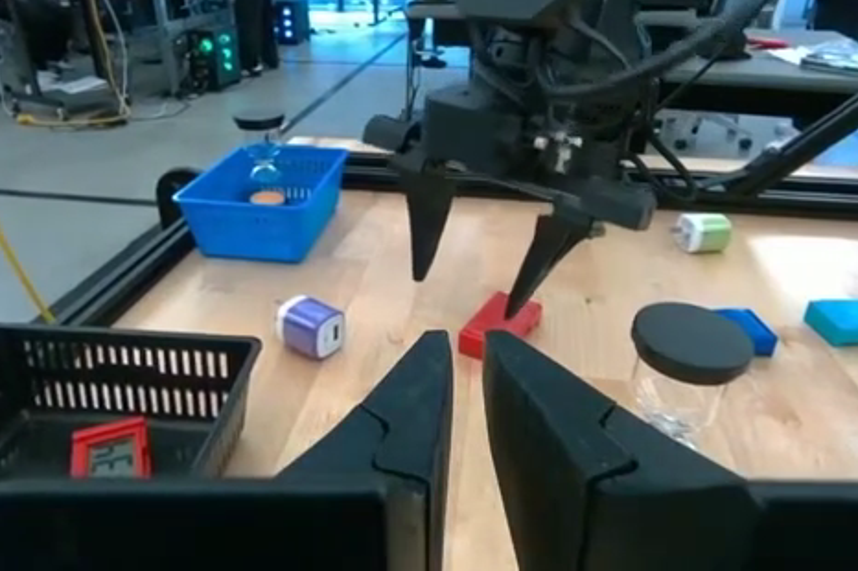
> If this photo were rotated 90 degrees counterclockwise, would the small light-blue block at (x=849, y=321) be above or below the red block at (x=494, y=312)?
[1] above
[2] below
1
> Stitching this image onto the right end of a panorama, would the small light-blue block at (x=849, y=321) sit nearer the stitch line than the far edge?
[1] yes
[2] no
2
